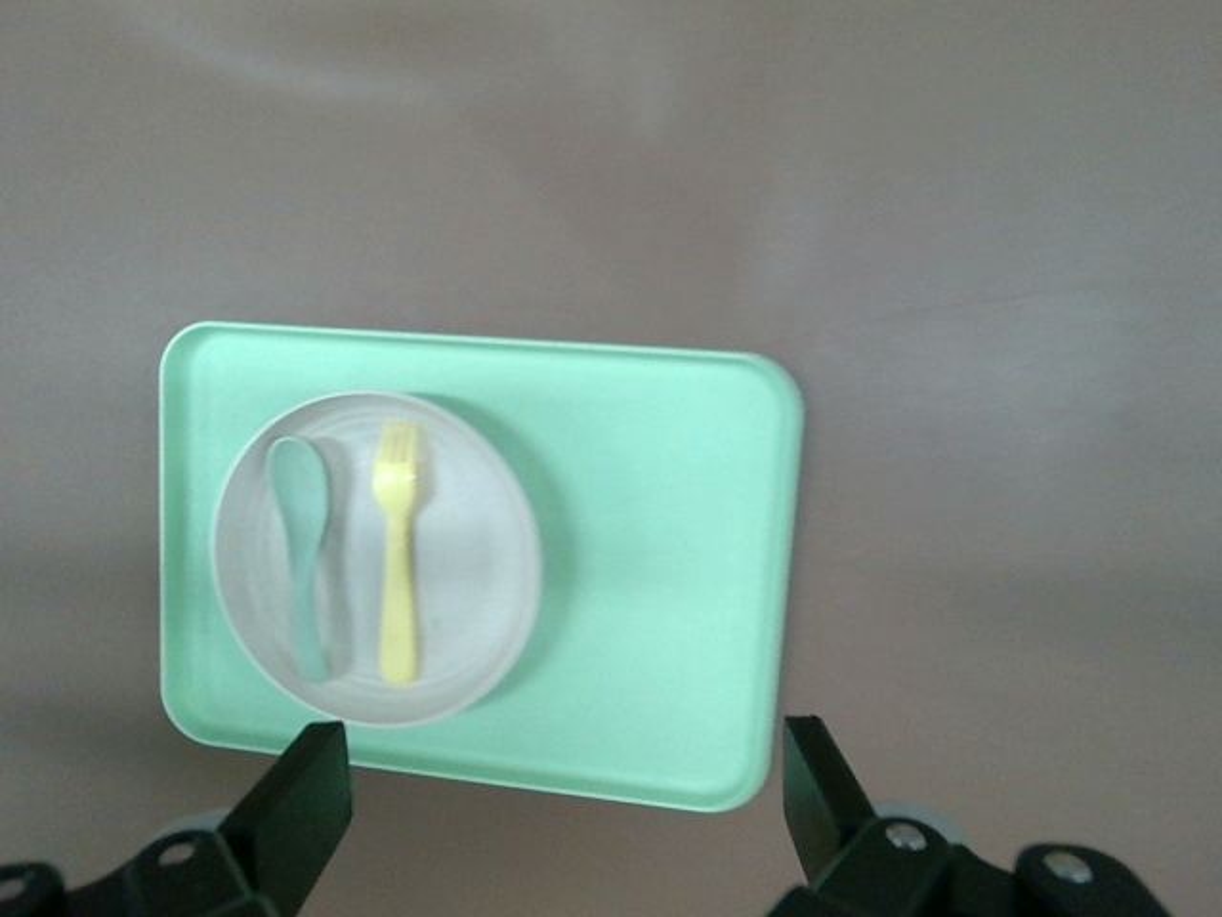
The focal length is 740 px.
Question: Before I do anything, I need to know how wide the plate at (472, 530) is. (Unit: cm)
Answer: approx. 19.4 cm

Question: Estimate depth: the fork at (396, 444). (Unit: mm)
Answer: approx. 433 mm

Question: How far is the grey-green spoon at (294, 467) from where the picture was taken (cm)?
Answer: approx. 44.2 cm

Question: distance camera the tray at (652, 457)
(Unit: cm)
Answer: approx. 42.0 cm

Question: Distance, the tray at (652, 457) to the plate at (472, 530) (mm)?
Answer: approx. 115 mm

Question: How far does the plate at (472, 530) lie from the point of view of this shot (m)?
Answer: approx. 0.437 m

